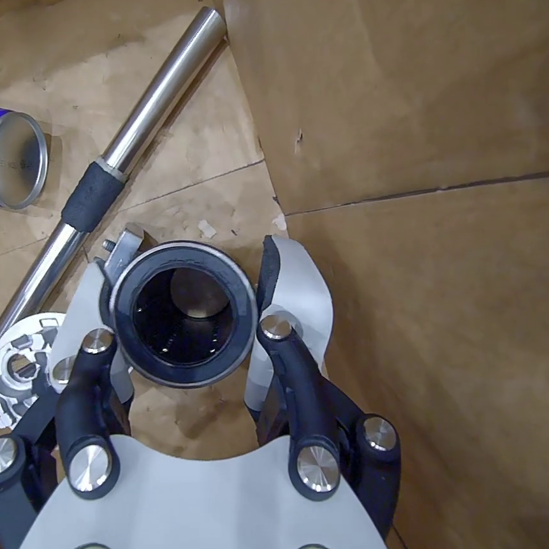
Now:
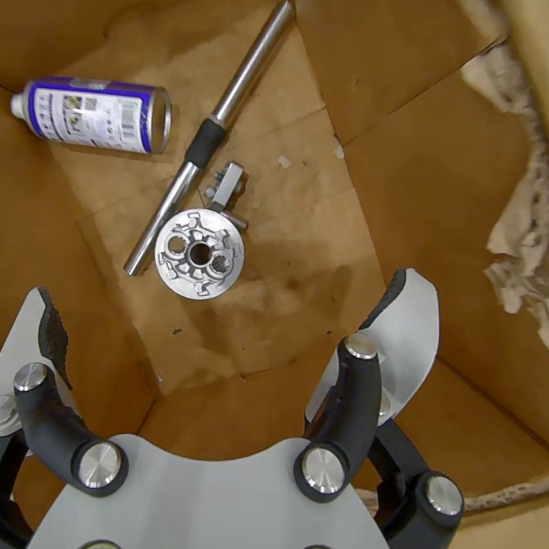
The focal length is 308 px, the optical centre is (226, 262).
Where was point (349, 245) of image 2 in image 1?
hidden
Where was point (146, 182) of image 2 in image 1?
[12, 241]
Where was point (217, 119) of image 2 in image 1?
[108, 165]
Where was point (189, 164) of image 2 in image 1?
[66, 223]
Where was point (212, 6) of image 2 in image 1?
[114, 5]
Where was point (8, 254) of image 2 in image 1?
out of view
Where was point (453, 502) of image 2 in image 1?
on the gripper
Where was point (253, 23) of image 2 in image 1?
[171, 35]
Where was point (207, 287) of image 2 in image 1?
hidden
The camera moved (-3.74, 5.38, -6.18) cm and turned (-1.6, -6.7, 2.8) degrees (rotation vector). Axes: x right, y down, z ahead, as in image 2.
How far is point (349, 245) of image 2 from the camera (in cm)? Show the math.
Same point in image 1: hidden, so can't triangulate
Estimated depth ~ 23.7 cm
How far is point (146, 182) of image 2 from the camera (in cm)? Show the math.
Same point in image 1: (12, 241)
Lens distortion: small
Corrected for the turn = (12, 241) rotated by (1.6, 6.7, -2.8) degrees = (60, 243)
Shift in x = 60 - 146 = -86 px
Pixels from centre = 60 - 226 = -166 px
Depth = (focal length * move right - pixels from centre * move ahead) / shift = (308 * (-3.74) - (-166) * (-6.18)) / (-86) = (-1151.92 - 1025.88) / (-86) = -2177.8 / (-86) = 25.3 cm
